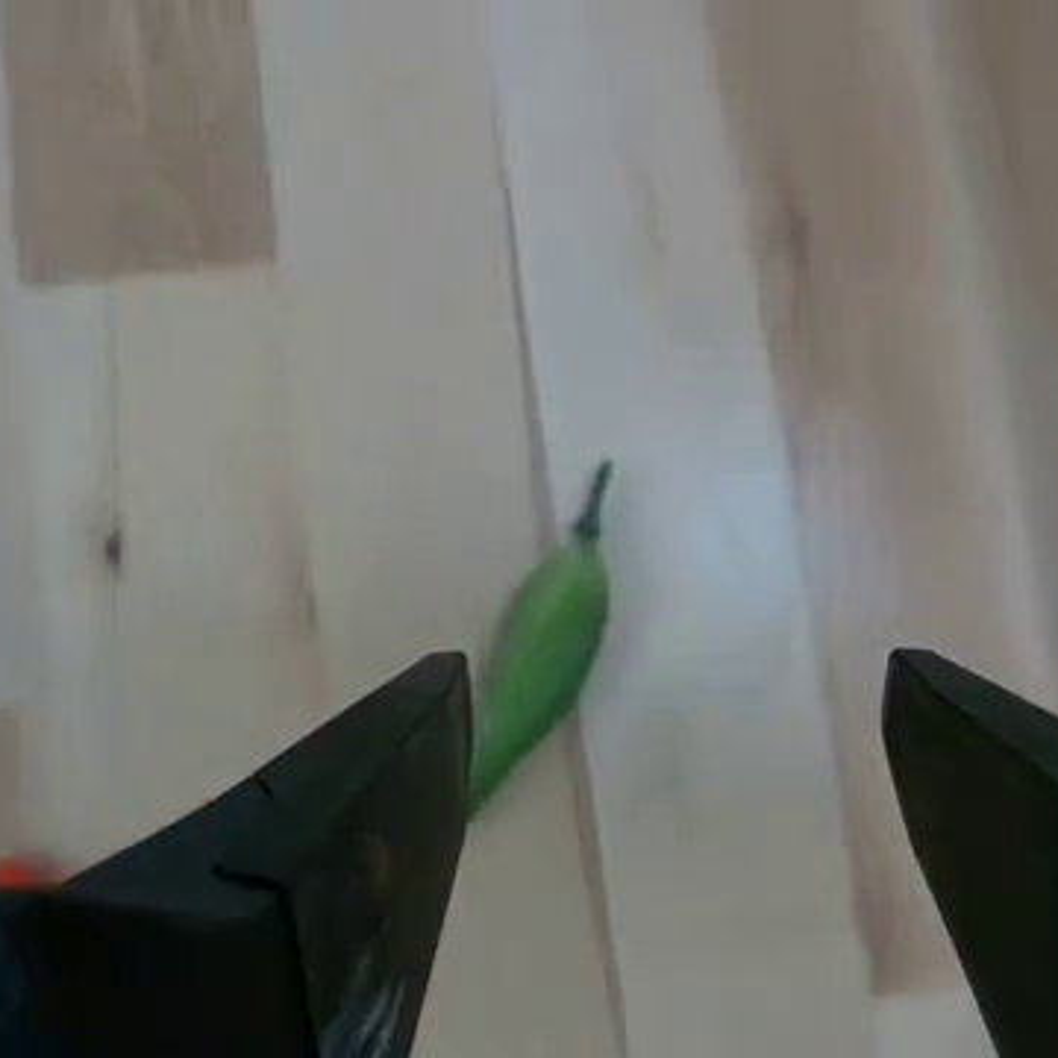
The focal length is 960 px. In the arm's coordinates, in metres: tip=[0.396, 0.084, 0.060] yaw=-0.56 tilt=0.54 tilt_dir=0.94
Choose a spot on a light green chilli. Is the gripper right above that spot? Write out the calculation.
Light green chilli: at (542, 639)
Where the gripper would land: (633, 699)
Gap right in the picture ≈ -0.016 m
Gap up in the picture ≈ 0.010 m
Picture right, in the arm's axes = (cos(yaw), sin(yaw)) = (cos(-0.56), sin(-0.56)) = (0.847, -0.531)
Picture up, in the arm's axes = (-sin(yaw), cos(yaw)) = (0.531, 0.847)
Move = gap right × picture right + gap up × picture up = -0.016 × (0.847, -0.531) + 0.010 × (0.531, 0.847) = (-0.008, 0.017) m
Goal = tip + move = (0.396, 0.084) + (-0.008, 0.017) = (0.388, 0.101) m
Length of the move = √((-0.008)² + 0.017²) = 0.019 m
Lined up (within 0.02 m)? 0.019 < 0.02, so yes
